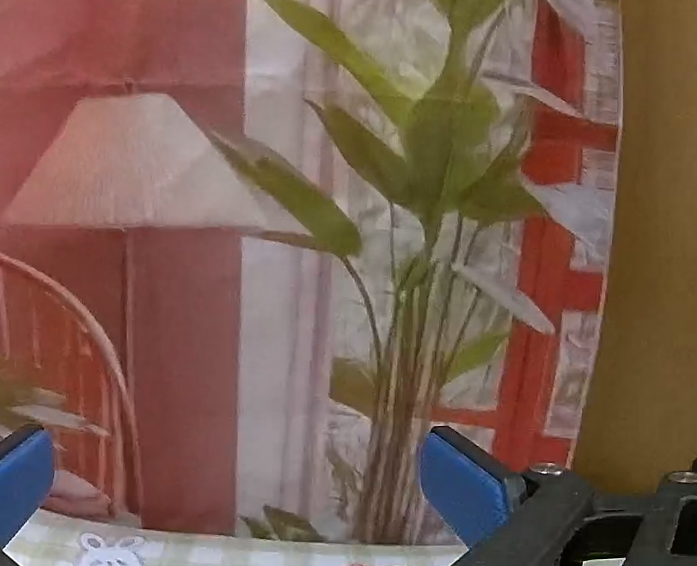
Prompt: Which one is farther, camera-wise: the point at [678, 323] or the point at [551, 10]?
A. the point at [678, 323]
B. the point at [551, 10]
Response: A

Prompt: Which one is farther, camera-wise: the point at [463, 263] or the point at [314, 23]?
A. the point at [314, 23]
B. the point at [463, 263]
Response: B

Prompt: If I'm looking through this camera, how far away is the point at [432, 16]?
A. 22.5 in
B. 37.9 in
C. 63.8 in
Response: A

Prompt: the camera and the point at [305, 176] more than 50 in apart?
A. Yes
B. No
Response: B

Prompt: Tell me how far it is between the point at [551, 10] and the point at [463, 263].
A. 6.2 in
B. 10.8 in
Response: B

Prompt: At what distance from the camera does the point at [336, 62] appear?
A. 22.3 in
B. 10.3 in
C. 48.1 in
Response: A

